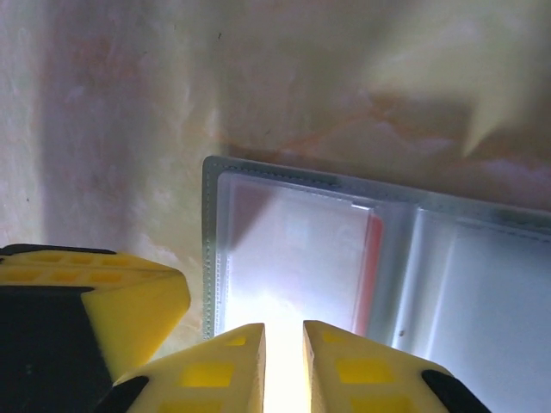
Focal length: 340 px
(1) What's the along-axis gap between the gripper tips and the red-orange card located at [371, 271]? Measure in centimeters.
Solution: 1.0 cm
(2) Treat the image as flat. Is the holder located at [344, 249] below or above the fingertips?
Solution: above
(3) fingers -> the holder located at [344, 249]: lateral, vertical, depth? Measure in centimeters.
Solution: right: 1.8 cm / up: 1.9 cm / forward: 1.6 cm
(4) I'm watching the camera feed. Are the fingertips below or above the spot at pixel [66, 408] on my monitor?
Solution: above
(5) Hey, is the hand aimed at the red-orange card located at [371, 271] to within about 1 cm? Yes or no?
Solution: no
